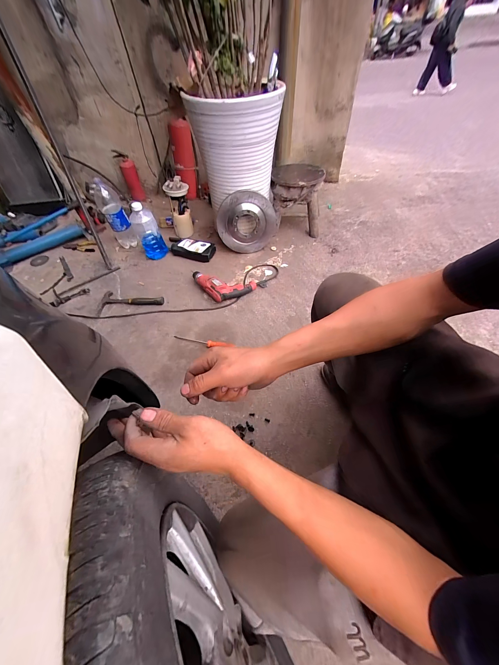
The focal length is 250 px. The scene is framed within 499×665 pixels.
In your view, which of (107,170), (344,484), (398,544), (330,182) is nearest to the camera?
(398,544)

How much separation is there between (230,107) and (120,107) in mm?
777

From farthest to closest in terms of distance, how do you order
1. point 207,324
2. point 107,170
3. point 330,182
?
point 330,182 → point 107,170 → point 207,324

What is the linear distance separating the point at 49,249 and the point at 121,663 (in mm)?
1772

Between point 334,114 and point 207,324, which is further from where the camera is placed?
point 334,114

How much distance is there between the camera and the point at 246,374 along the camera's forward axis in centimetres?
31.4

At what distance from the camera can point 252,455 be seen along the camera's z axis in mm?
277

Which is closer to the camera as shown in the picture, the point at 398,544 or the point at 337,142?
the point at 398,544

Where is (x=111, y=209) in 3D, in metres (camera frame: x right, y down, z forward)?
(-0.675, -0.603, 1.214)

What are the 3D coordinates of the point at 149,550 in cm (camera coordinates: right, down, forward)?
(-7.8, 16.9, 19.2)

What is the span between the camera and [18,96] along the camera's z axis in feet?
3.79

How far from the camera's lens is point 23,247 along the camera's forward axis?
133.6 cm

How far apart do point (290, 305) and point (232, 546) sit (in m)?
0.83

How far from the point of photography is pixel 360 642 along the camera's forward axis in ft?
0.91

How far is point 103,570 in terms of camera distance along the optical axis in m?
0.16

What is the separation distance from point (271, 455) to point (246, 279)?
782mm

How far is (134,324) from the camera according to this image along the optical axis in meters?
1.04

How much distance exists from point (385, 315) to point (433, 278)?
0.07 metres

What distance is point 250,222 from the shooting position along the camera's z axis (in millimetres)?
1300

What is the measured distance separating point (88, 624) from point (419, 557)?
28.4cm

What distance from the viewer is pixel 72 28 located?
105.8cm

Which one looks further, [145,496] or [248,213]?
[248,213]

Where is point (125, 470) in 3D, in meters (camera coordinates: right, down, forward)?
(-0.133, 0.147, 0.264)
